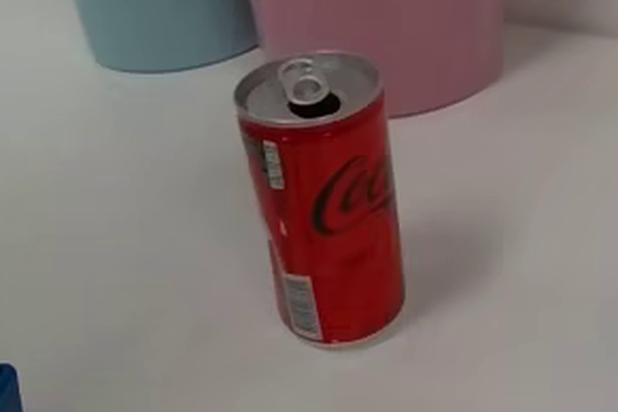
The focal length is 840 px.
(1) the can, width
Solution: That'd be about 4.8 cm.
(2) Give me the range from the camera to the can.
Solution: It's about 27.8 cm away.
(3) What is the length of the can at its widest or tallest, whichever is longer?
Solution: It comes to about 11.1 cm.
